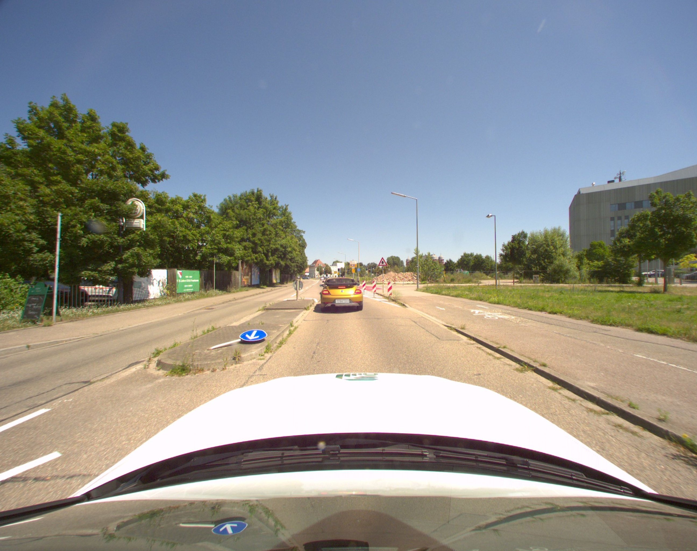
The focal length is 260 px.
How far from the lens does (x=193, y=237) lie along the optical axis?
18927 millimetres

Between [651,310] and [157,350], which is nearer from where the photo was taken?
[157,350]

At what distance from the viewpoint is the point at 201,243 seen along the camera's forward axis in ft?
67.2

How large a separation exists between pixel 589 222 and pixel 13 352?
99027 millimetres

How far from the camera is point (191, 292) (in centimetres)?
1863

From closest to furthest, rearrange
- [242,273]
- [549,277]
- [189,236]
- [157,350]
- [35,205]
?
[157,350] → [35,205] → [189,236] → [242,273] → [549,277]

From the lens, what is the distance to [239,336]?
6.16m

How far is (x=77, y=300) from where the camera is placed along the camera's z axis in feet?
37.6

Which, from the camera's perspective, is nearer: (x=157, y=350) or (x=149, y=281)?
(x=157, y=350)

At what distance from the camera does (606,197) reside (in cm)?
6960

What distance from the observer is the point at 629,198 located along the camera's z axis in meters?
67.1

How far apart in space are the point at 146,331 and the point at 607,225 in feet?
319

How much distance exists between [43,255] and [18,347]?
21.7 feet

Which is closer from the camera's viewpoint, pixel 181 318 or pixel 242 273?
pixel 181 318

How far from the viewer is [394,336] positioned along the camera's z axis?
6.32 meters

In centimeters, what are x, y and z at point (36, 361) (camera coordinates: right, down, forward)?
(-627, 171, 517)

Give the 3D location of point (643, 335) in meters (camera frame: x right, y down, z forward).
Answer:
(6.18, 1.30, 5.55)

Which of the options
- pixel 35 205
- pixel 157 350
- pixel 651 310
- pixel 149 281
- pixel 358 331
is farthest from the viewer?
pixel 149 281

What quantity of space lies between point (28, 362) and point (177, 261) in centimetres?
1901

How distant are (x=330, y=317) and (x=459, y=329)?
15.0ft

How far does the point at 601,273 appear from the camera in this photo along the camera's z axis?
36.6 metres

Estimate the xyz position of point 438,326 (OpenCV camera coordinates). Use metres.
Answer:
(2.46, 1.49, 7.51)

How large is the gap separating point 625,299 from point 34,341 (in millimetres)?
21751
